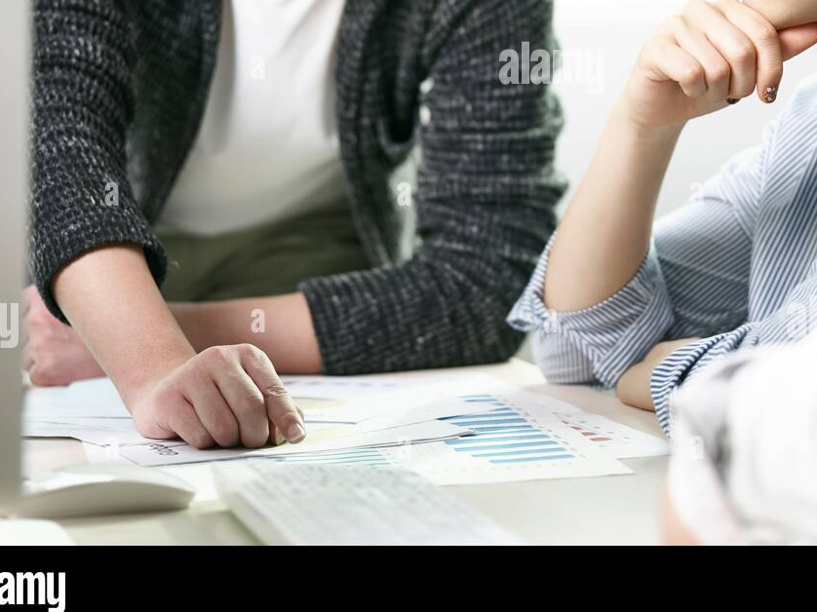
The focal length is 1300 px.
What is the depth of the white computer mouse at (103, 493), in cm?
83.1
